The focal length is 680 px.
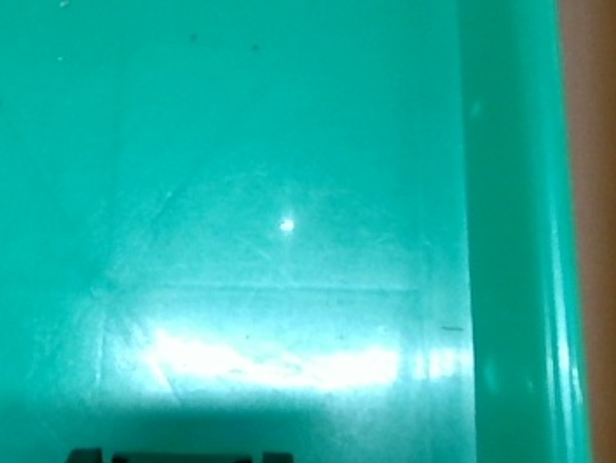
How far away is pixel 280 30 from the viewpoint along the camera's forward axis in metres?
0.217

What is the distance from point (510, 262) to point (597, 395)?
4.5cm

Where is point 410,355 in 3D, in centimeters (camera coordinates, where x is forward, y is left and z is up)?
(19.6, -2.9, -3.5)

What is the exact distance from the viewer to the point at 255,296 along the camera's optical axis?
197 mm

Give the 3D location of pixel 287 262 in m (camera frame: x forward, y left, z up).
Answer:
(0.200, 0.007, -0.009)

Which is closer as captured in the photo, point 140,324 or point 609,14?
point 140,324

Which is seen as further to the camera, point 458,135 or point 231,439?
point 458,135

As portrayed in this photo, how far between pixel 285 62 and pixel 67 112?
70 mm

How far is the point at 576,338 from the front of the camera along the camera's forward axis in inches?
6.96

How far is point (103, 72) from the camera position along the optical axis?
0.686 feet

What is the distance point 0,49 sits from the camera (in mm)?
208

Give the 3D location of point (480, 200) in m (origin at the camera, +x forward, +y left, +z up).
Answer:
(0.204, -0.050, 0.009)

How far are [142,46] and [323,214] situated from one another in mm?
79

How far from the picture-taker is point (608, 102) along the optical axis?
21.8 centimetres

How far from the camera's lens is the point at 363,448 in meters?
0.189

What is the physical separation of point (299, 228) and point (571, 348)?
0.260ft

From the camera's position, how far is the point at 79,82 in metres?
0.208

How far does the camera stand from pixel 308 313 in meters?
0.197

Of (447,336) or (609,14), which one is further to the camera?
(609,14)

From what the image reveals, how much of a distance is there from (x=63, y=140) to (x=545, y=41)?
0.143m

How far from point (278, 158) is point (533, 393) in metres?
0.096
